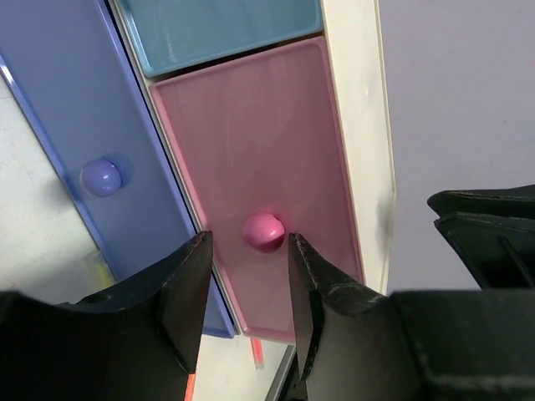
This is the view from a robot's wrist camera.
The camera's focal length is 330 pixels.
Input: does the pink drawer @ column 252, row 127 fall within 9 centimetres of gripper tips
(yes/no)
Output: Yes
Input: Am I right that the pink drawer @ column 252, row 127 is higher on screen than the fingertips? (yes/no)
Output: Yes
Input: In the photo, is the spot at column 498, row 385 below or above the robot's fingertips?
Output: Below
